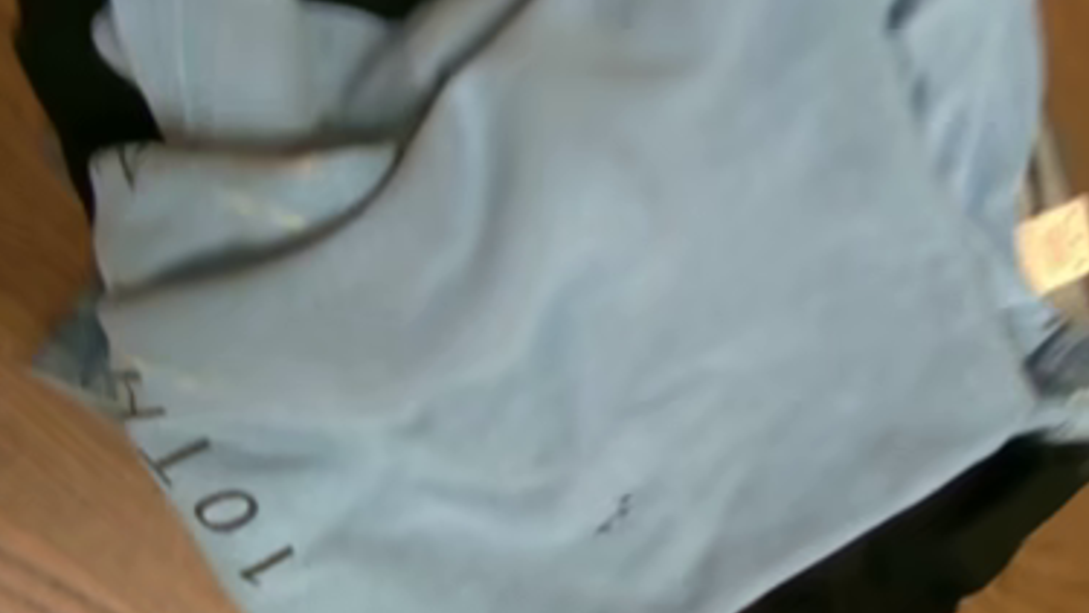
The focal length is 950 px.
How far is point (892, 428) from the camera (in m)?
0.275
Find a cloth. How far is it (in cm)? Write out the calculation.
Location: (570, 321)
Endpoints: (121, 404), (1009, 242)
Apparent span = sqrt((1009 - 121)**2 + (404 - 242)**2) = 903 px
True span ~ 23.7 cm
Distance = focal length * true span / apparent span = 950 * 23.7 / 903 = 24.9 cm
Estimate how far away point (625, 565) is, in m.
0.268
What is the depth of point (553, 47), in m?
0.230
